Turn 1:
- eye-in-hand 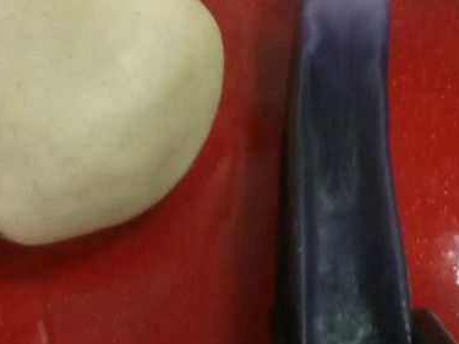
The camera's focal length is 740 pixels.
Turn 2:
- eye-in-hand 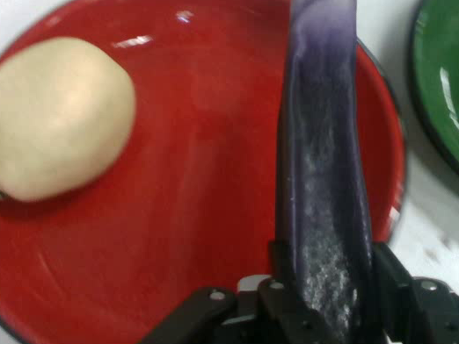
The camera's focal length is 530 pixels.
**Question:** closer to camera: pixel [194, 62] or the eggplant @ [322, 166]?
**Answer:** eggplant @ [322, 166]

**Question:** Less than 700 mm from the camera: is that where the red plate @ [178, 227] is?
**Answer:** yes

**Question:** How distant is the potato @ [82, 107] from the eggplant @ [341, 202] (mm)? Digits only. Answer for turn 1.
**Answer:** 71

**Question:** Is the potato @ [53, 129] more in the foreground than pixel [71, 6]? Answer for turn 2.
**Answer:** yes

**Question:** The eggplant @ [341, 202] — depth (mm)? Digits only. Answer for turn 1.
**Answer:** 186

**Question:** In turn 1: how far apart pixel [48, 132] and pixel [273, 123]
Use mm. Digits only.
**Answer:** 86

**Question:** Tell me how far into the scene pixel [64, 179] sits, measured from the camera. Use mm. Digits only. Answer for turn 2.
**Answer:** 278

